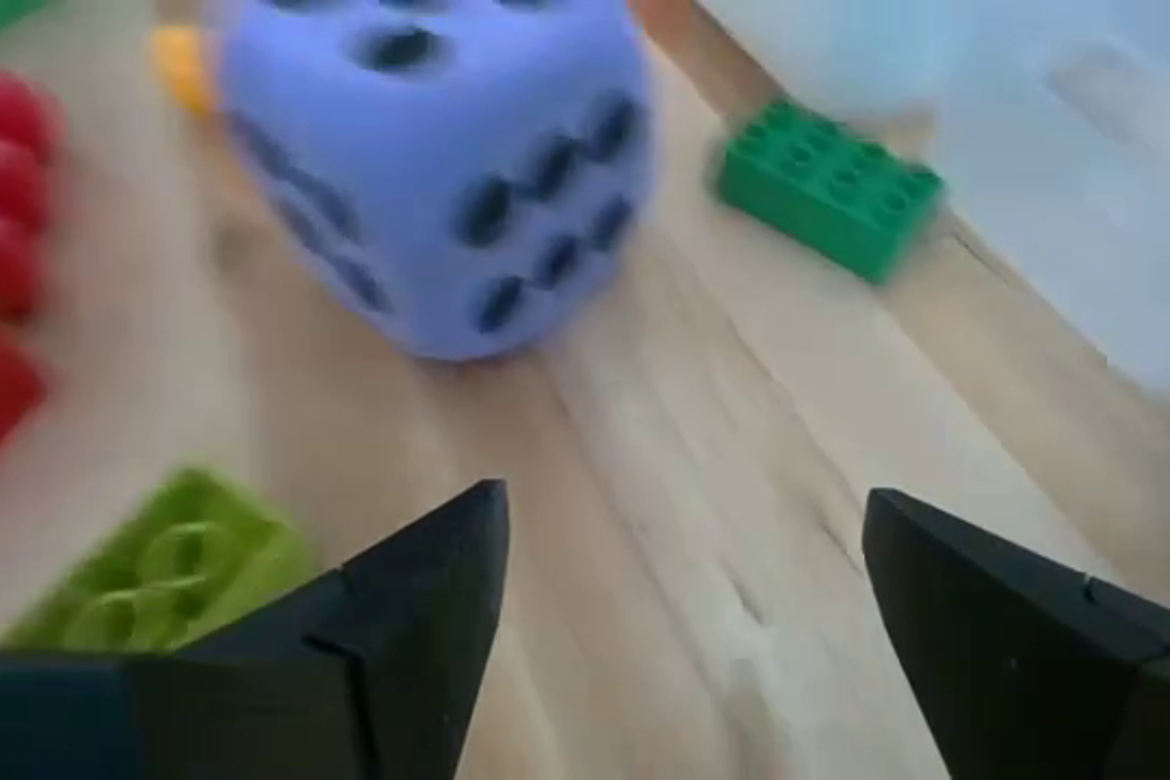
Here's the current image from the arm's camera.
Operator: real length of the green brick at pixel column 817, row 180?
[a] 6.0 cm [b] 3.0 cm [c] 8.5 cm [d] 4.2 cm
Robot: [a]
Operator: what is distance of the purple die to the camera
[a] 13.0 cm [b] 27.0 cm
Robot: [a]
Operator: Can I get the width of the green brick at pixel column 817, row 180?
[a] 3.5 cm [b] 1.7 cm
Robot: [a]
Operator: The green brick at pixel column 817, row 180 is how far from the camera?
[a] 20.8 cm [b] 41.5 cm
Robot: [a]
